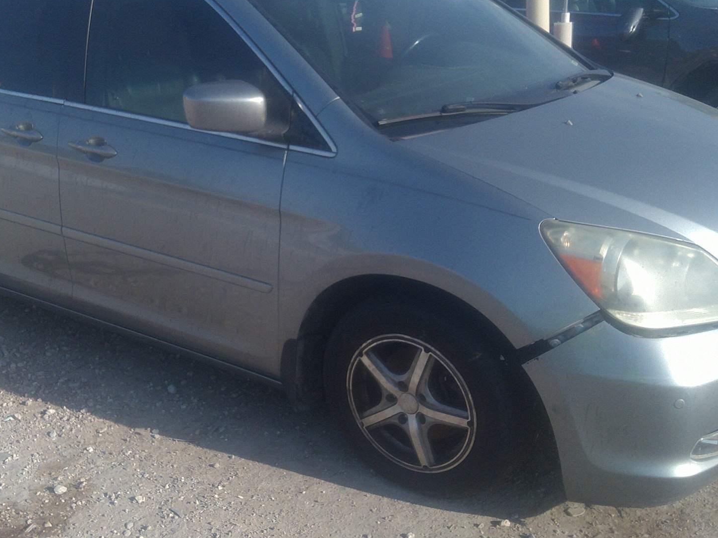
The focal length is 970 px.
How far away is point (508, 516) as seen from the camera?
3.35 m

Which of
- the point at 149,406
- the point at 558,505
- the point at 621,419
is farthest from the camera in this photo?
the point at 149,406

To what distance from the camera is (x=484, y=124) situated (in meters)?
3.47

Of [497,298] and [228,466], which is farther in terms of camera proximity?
[228,466]

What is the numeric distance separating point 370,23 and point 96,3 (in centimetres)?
114

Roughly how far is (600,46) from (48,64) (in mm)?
5040

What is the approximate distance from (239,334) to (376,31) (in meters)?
1.30

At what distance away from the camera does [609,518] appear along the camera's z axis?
3362mm

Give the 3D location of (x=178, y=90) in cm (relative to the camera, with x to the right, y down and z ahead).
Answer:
(-69, -68, 366)

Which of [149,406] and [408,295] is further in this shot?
[149,406]

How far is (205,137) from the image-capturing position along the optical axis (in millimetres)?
3535

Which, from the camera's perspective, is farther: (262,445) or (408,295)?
(262,445)

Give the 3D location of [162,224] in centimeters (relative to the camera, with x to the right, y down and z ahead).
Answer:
(-75, -17, 366)

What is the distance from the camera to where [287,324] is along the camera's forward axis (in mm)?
3469

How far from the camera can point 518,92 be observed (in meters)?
3.87

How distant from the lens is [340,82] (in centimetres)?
346

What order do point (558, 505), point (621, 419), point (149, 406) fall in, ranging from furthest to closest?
point (149, 406) → point (558, 505) → point (621, 419)

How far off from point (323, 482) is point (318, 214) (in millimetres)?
1002

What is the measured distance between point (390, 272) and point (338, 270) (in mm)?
202

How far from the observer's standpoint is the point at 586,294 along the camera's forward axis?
2.88 metres

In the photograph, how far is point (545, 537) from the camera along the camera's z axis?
325 centimetres

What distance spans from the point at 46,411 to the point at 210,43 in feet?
5.62

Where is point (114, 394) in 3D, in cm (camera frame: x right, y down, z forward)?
(-107, 55, 418)
